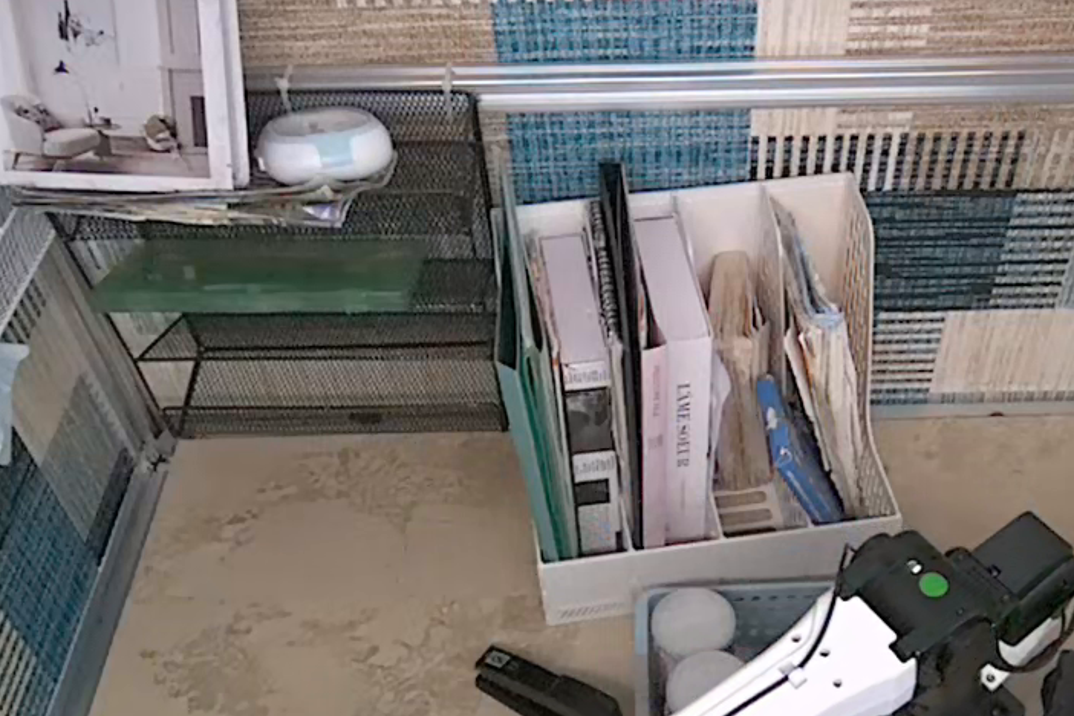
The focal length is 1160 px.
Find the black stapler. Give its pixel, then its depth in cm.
(569, 707), 96.1 cm
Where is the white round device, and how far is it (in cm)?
(299, 144), 89.6 cm
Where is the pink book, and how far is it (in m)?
(673, 302), 0.964 m
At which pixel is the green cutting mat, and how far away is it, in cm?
(165, 276), 99.4 cm
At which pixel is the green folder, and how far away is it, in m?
(534, 387), 0.867 m
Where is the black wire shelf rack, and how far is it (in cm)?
(372, 323), 118.0 cm
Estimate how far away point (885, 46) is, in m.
0.963
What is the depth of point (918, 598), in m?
0.629
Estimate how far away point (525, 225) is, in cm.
102.6
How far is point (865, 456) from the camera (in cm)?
108.3
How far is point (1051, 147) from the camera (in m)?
1.045
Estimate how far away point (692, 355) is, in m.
0.939
